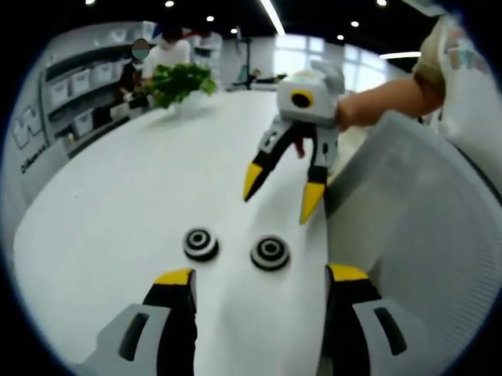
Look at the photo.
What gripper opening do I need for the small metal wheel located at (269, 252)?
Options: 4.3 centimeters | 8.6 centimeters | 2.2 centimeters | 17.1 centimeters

4.3 centimeters

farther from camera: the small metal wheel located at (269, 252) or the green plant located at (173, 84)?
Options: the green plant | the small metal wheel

the green plant

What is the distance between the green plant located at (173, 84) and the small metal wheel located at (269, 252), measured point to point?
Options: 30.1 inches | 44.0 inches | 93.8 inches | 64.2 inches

30.1 inches

